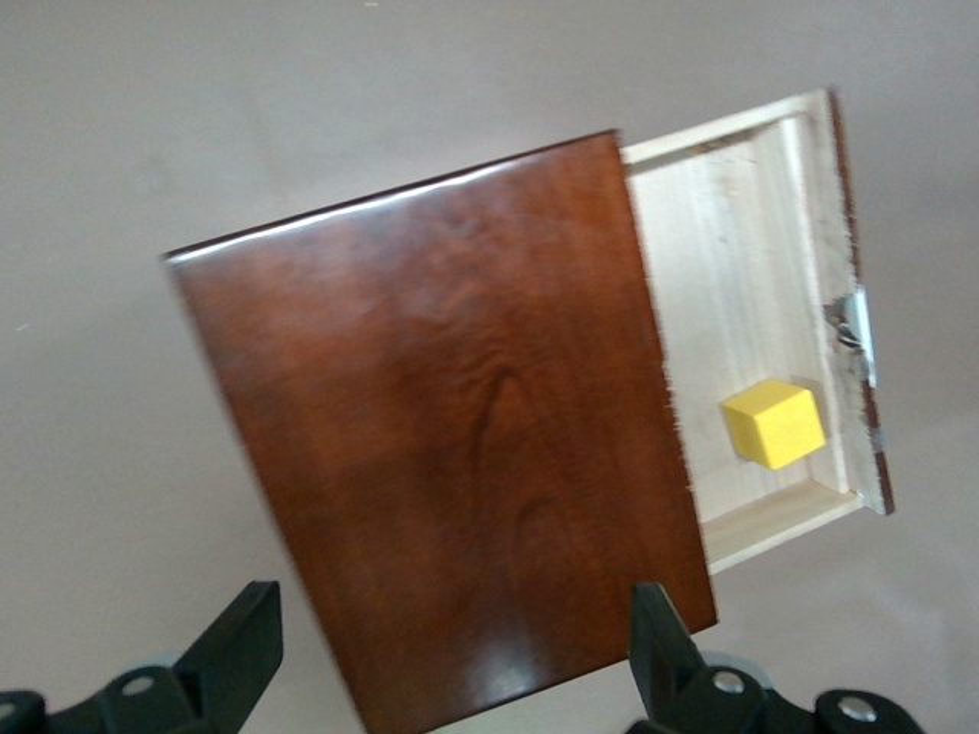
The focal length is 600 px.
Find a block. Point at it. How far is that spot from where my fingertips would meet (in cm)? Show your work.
Where the fingertips would meet: at (457, 597), depth ≈ 16.4 cm
Block: at (773, 419), depth ≈ 44.9 cm
Ahead = object depth - fingertip depth = 44.9 - 16.4 = 28.5 cm
Right of the fingertips ≈ 22.2 cm
Down from the fingertips ≈ -2.7 cm
Straight-line distance = sqrt(ahead^2 + right^2 + down^2) = sqrt(28.5^2 + 22.2^2 + (-2.7)^2) = 36.2 cm
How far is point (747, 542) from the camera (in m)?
0.465
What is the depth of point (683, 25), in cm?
52.8
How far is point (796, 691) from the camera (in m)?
0.717
